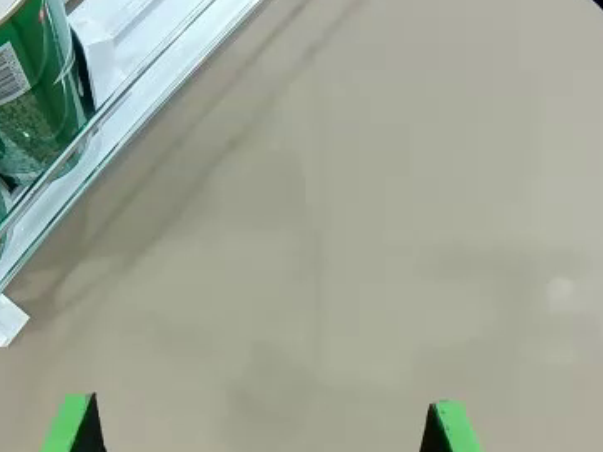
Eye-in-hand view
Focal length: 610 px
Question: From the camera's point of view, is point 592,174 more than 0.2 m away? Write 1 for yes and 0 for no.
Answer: 1

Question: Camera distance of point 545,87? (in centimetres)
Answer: approx. 32.8 cm

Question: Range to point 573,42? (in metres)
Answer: approx. 0.341 m

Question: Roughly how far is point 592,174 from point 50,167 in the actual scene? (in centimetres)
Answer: approx. 28.8 cm

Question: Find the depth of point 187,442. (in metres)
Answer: approx. 0.249 m

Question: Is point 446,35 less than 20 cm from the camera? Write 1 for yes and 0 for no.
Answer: 0

